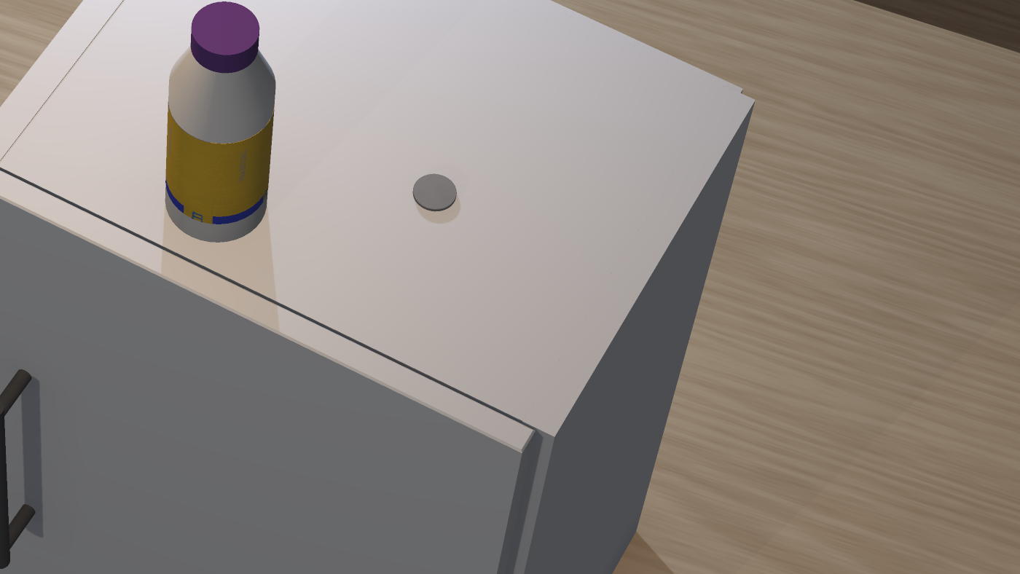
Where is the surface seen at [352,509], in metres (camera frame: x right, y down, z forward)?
(-0.077, 0.109, 1.603)

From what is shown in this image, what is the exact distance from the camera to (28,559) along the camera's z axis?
5.957 ft

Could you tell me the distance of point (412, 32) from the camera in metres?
1.619

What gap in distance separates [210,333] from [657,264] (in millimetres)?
214

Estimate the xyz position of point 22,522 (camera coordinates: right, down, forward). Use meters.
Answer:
(-0.262, 0.127, 1.760)

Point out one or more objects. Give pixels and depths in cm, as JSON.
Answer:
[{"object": "bottle", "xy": [220, 127], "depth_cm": 146.2}]

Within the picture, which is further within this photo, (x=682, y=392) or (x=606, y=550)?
(x=682, y=392)

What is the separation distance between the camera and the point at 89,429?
1.669m

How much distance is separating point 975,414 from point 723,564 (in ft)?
0.657

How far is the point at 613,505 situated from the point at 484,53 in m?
0.314

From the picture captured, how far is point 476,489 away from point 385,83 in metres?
0.210

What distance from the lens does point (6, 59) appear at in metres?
2.119

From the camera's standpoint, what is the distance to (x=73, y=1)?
215.1cm

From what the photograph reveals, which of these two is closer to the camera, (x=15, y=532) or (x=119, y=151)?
(x=119, y=151)

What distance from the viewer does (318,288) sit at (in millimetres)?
1528

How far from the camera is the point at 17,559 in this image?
182.2 centimetres

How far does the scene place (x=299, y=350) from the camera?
151.5 cm

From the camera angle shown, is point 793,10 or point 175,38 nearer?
point 175,38
